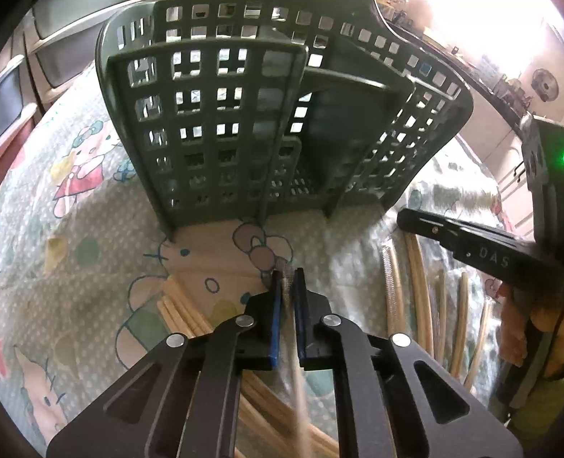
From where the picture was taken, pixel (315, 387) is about 3.8 in away.
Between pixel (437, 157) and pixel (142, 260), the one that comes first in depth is pixel (142, 260).
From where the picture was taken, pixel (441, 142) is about 4.2 in away.
